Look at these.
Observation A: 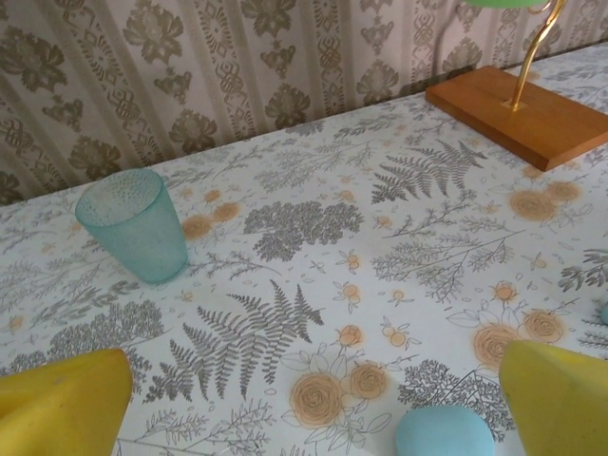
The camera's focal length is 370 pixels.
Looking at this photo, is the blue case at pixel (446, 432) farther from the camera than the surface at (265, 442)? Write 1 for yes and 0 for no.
0
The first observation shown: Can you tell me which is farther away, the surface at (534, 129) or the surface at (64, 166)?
It's the surface at (64, 166).
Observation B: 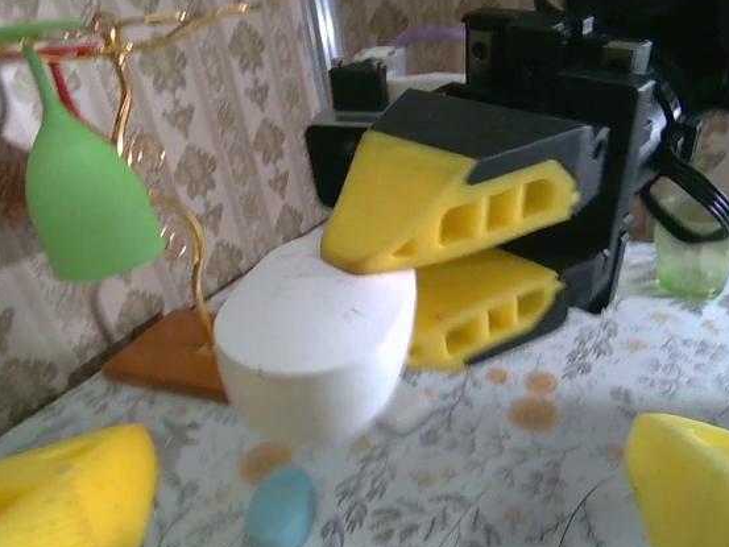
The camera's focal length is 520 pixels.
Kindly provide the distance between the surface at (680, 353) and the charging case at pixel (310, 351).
Close to 462mm.
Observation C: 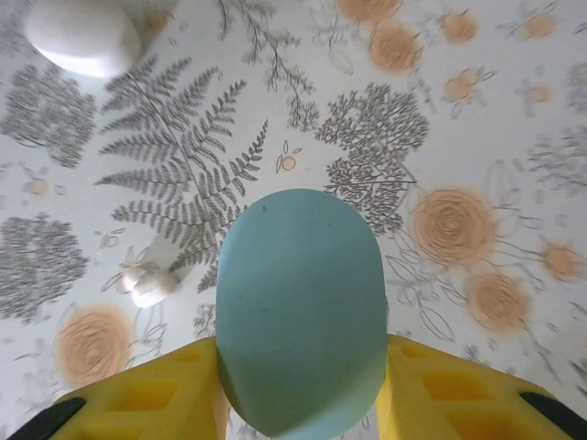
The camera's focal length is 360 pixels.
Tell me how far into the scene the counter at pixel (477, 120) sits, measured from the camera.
The camera is 192mm from the counter at pixel (477, 120).
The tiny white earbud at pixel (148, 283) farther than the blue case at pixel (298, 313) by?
Estimated 96mm.
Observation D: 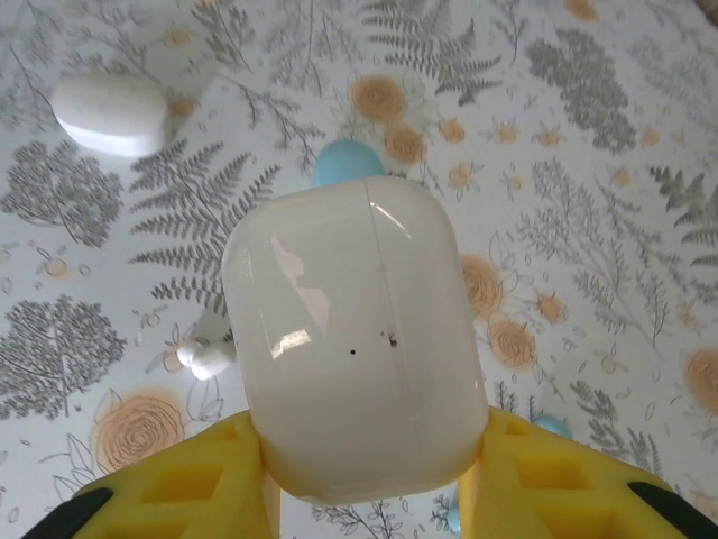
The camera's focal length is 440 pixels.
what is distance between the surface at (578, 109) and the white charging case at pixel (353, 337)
Somewhere around 353mm.
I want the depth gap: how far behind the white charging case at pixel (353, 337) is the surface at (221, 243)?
The gap is 172mm.
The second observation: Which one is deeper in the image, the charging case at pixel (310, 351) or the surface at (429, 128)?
Looks like the surface at (429, 128).
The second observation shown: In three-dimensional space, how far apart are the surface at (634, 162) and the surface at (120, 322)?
~604mm
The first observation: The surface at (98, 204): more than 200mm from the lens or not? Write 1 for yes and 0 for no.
1
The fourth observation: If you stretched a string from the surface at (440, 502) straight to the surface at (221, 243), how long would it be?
approx 180mm
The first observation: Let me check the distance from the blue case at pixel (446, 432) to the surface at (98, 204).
331mm or so.
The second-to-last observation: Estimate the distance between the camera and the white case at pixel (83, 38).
It's 191mm away.
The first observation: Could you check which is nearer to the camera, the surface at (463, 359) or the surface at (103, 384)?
The surface at (103, 384), by the look of it.
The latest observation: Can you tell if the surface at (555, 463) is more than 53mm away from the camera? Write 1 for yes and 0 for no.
1
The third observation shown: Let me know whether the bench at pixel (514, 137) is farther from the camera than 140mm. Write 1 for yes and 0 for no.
1
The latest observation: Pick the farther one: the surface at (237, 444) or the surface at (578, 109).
I think the surface at (578, 109).
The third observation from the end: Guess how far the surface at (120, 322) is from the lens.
Close to 614mm.
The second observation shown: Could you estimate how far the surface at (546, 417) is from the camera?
413mm or so.
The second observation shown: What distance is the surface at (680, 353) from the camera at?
Around 451mm.
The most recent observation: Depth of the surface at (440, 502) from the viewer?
I'd estimate 220mm.
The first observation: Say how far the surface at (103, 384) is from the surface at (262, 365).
Somewhere around 229mm.
